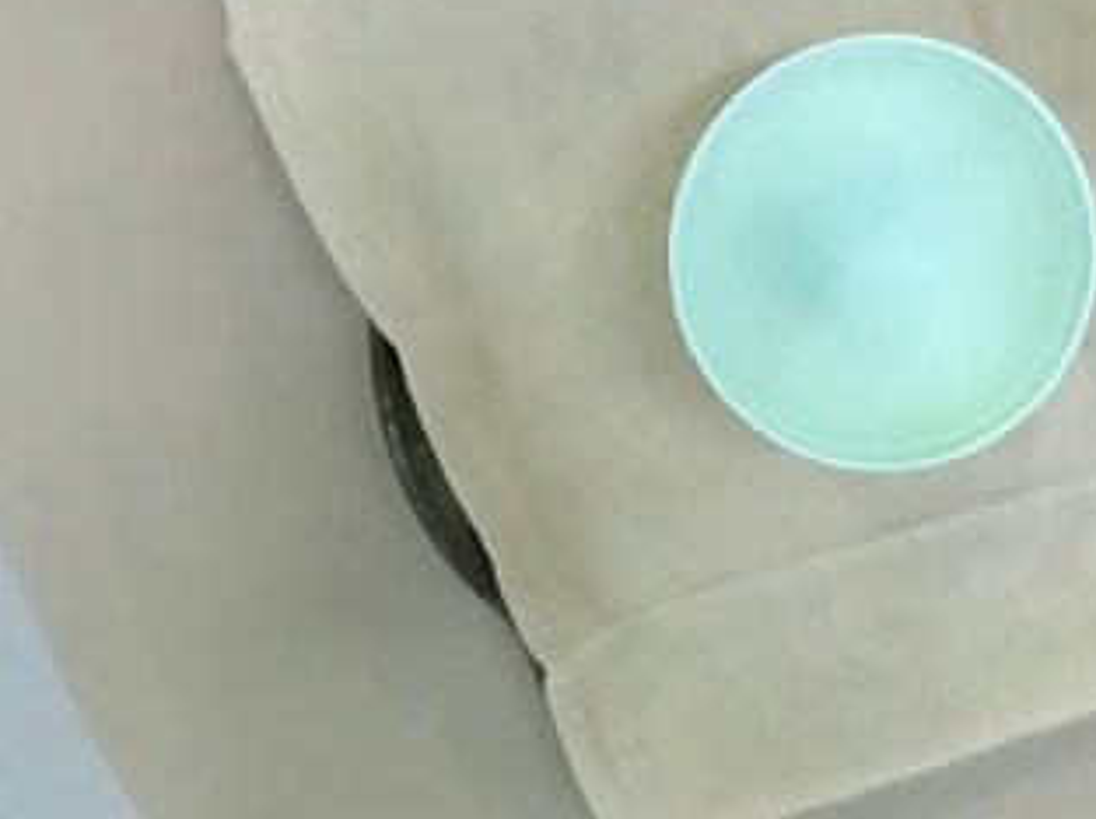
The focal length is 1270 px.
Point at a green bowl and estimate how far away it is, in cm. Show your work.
Position in the image: (887, 250)
Opposite edges: (882, 33), (882, 470)
Span in the image = 470 - 33 = 437 px
Physical span ~ 12.8 cm
Distance = focal length * physical span / span in the image = 1270 * 12.8 / 437 = 37.2 cm
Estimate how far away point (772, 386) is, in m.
0.37
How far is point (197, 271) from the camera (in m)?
0.37
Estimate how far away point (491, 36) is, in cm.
36.1
